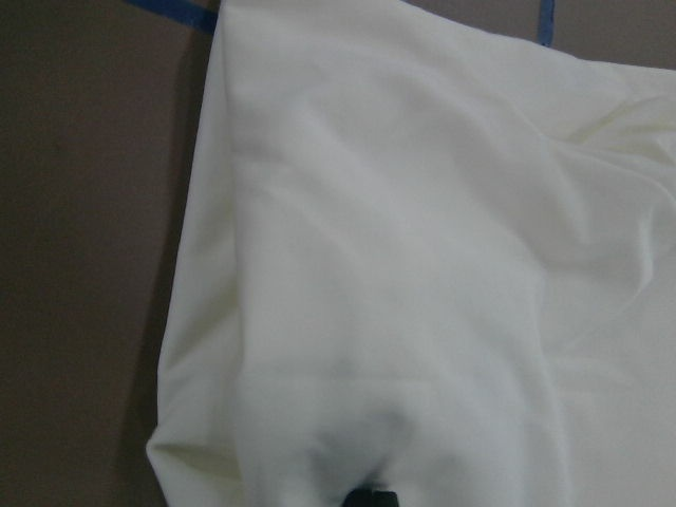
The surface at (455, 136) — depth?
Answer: 0.211 meters
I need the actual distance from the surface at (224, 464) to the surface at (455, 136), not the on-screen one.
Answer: 0.157 meters
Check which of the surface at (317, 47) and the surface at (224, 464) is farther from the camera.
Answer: the surface at (317, 47)
